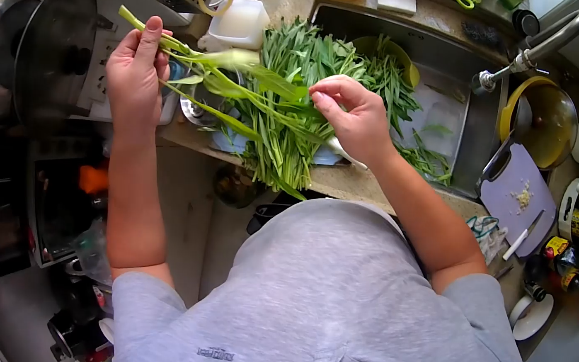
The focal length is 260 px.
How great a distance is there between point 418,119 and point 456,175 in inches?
8.79

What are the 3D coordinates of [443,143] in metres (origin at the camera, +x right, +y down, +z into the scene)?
(0.484, -0.113, 0.695)

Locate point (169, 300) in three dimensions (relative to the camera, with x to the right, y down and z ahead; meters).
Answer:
(-0.157, 0.157, 0.279)

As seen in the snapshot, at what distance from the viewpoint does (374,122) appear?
0.938ft

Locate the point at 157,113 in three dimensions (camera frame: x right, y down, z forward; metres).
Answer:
(-0.158, -0.077, 0.268)

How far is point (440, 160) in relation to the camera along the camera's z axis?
717 millimetres

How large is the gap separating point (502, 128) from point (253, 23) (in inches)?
26.54

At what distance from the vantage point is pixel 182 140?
0.644 m

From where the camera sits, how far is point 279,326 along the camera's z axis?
20.6 centimetres

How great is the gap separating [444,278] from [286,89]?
0.344 metres

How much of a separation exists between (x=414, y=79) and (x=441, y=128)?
0.187 metres

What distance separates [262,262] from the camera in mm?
300

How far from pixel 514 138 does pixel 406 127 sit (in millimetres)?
353

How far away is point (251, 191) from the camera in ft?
4.064

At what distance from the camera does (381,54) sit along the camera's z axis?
64.8 cm

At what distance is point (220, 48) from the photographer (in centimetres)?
57.9

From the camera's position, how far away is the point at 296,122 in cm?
34.1

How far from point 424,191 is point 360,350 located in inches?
8.50
